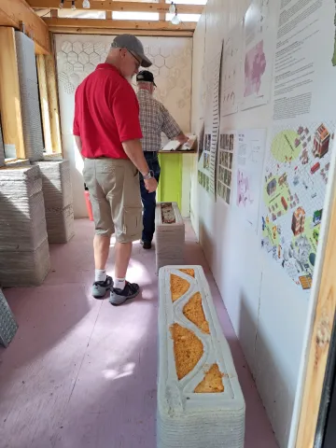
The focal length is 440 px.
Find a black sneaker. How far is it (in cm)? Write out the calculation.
Location: (124, 293)
Edges: (109, 301), (139, 287)
Size in pixels = √((139 - 109)² + (301 - 287)²) = 33 px
Actual size ≈ 23.0 cm
Depth = focal length · actual size / size in pixels = 440 · 23.0 / 33 = 306.7 cm
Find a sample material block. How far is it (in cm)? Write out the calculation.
Location: (57, 200)
Edges: (54, 161), (61, 243)
Size in pixels = √((61 - 54)² + (243 - 161)²) = 82 px
Actual size ≈ 76.8 cm
Depth = focal length · actual size / size in pixels = 440 · 76.8 / 82 = 412.1 cm
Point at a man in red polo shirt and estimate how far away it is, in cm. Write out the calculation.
Location: (113, 160)
Edges: (115, 38), (115, 303)
Size in pixels = 303 - 38 = 265 px
Actual size ≈ 172.5 cm
Depth = focal length · actual size / size in pixels = 440 · 172.5 / 265 = 286.4 cm
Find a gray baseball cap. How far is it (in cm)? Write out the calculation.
Location: (132, 47)
Edges: (117, 35), (151, 63)
Size in pixels = √((151 - 117)² + (63 - 35)²) = 44 px
Actual size ≈ 27.9 cm
Depth = focal length · actual size / size in pixels = 440 · 27.9 / 44 = 279.0 cm
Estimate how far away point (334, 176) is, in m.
1.467
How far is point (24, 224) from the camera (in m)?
3.211
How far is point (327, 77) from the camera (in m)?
1.793
